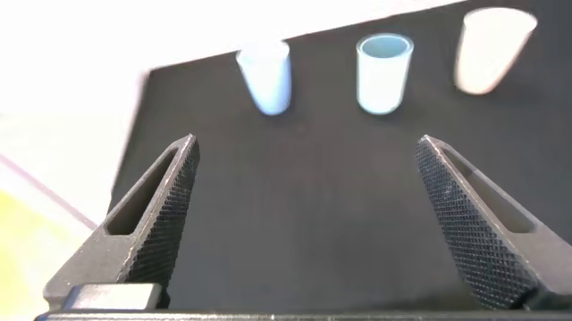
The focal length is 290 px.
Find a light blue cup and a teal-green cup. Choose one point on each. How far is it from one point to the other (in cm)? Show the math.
Light blue cup: at (266, 76), depth ≈ 43.3 cm
Teal-green cup: at (384, 73), depth ≈ 39.2 cm
Gap across the image ≈ 16.3 cm
Depth gap = 43.3 - 39.2 = 4.1 cm
Distance = √(gap across the image² + depth gap²) = √(16.3² + 4.1²) = 16.8 cm
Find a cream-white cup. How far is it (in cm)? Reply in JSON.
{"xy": [491, 49], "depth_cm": 38.3}
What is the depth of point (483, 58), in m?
0.398
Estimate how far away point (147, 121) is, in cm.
55.5
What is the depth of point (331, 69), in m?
0.559
